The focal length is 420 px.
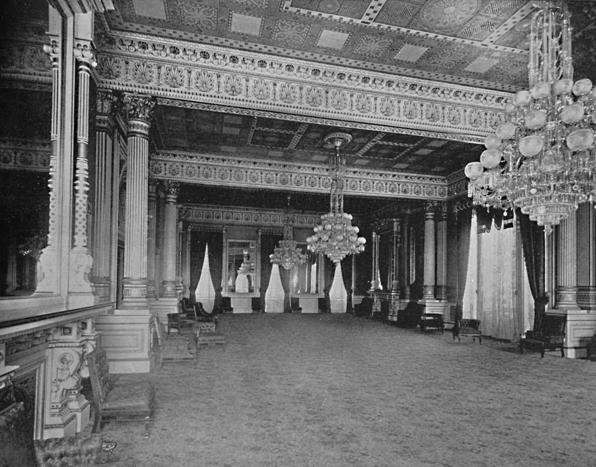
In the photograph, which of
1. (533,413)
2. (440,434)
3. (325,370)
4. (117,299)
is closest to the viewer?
(440,434)

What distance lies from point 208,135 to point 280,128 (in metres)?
1.81

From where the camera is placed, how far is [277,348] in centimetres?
903

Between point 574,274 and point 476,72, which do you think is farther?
point 574,274

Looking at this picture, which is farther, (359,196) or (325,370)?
(359,196)

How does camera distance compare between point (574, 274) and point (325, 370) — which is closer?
point (325, 370)

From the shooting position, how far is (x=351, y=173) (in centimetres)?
1234

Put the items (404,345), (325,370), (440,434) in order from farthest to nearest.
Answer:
(404,345) > (325,370) > (440,434)

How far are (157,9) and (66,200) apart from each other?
3.01 meters

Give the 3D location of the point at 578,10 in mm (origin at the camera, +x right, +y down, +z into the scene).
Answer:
(3454, -2749, 5152)

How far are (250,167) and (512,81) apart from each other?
21.8ft

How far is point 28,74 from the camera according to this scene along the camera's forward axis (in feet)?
10.5

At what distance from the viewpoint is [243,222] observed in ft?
59.3

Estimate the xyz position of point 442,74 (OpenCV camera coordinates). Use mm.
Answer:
(2430, -2690, 7066)

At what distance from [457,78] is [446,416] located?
5490 millimetres

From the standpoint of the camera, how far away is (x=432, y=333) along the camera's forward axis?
11945 millimetres

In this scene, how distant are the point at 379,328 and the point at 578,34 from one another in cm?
938

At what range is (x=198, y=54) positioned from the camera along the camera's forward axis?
20.8ft

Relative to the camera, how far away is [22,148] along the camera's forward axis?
3121 mm

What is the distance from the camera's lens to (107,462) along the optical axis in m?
3.22

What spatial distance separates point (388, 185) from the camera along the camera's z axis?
1266cm

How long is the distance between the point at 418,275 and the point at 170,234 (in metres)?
8.54

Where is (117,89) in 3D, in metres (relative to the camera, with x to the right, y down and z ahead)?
(-2.68, -2.13, 6.21)
